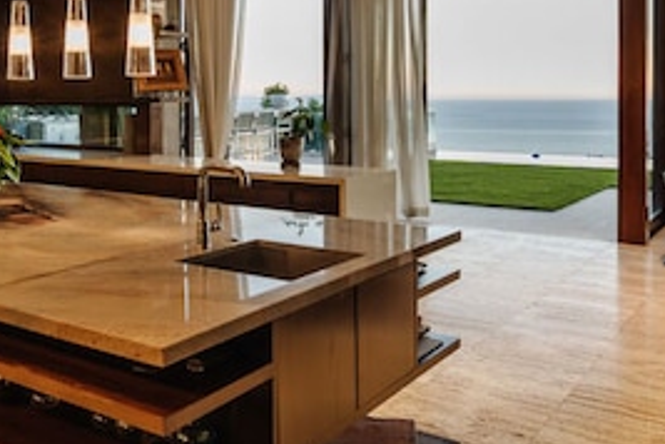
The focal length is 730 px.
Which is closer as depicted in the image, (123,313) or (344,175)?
(123,313)

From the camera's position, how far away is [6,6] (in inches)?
264

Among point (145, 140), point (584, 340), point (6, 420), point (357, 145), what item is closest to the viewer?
point (6, 420)

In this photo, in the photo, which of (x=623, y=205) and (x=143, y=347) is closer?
(x=143, y=347)

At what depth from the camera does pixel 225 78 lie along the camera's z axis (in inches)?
264

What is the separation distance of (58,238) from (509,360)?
2.41 metres

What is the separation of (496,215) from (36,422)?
690 centimetres

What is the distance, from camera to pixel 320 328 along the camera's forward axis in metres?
2.04

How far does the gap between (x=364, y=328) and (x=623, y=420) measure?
1.62m

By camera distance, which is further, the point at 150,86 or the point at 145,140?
the point at 145,140

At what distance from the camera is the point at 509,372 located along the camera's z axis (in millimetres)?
3801

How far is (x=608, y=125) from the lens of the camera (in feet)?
90.3

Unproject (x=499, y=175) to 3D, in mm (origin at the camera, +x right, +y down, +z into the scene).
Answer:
(2824, -842, 12665)

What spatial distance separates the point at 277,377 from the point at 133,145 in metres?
5.03

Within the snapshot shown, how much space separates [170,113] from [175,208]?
358 cm

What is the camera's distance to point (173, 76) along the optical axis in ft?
18.1

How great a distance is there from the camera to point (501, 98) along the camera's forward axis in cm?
4048

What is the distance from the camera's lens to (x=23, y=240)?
2.53 metres

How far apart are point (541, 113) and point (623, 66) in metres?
27.4

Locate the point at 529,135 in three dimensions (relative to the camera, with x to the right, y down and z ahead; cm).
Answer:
(650, -295, 2452)

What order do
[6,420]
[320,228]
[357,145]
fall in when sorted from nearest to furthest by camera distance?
[6,420] → [320,228] → [357,145]

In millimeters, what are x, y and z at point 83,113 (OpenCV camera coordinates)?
(-2380, -1045, 6830)

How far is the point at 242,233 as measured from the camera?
2.63 meters
